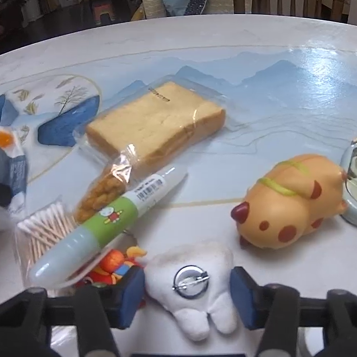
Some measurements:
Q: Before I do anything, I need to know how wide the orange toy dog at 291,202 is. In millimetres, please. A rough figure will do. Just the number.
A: 48
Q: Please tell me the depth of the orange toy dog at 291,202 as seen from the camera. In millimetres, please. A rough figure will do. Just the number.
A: 164
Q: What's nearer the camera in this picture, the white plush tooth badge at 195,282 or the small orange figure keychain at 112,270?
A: white plush tooth badge
